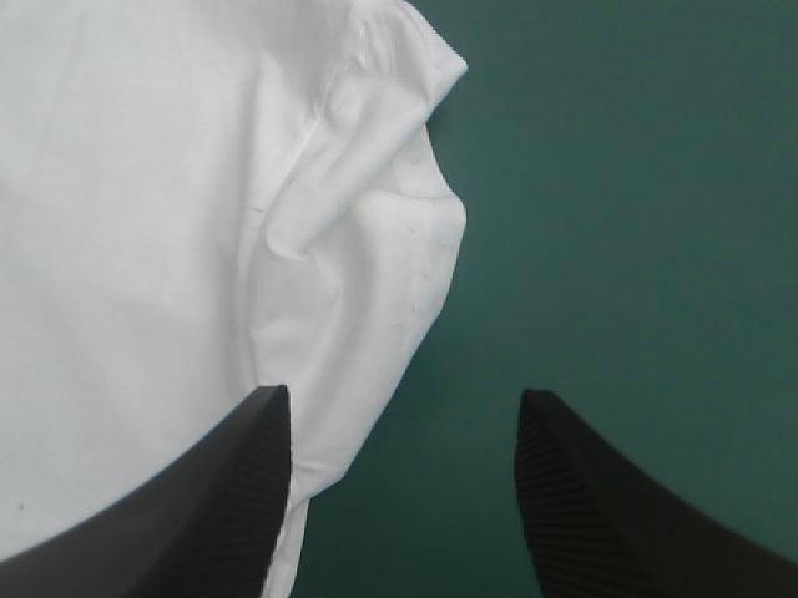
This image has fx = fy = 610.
Horizontally, the white T-shirt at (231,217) is offset from the gripper to the left.
The fingertips would come level with the white T-shirt after a forward move of 16.9 centimetres.
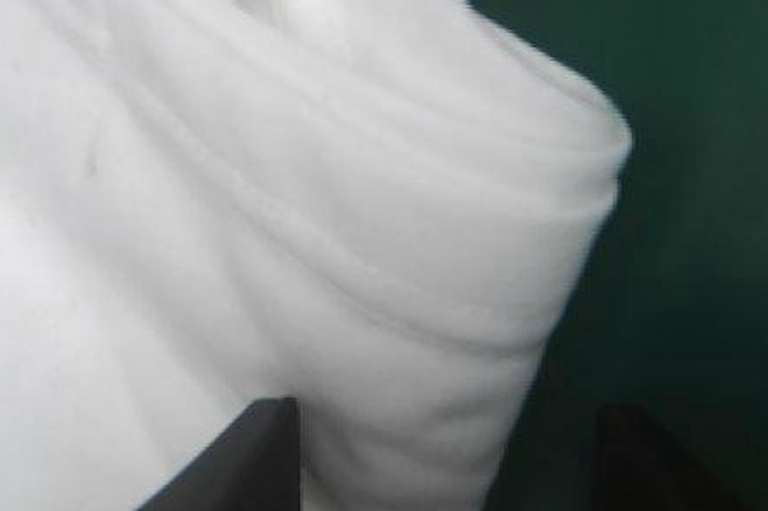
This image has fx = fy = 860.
Horizontally, the white T-shirt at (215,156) is offset from the gripper to the left.
The fingertips would come level with the white T-shirt after a forward move of 2.1 centimetres.
